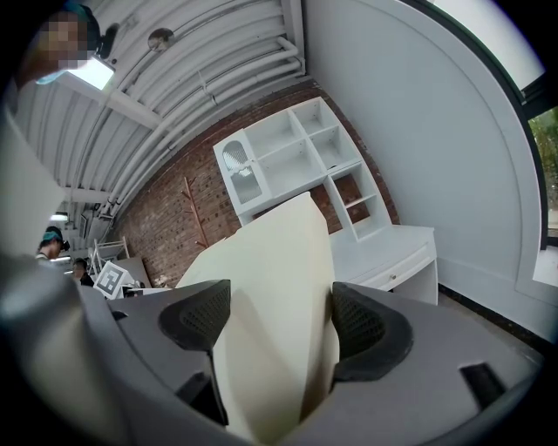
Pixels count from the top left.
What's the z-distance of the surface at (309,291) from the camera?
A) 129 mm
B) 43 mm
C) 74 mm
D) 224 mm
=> C)
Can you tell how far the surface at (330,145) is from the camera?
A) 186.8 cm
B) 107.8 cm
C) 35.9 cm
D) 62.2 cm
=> B)
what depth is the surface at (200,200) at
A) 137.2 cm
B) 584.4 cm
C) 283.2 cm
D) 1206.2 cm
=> A)
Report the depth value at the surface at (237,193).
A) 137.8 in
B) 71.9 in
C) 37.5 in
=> C)
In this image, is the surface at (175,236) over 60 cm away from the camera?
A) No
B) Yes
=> B)
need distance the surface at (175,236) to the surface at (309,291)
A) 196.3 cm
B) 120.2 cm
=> A)
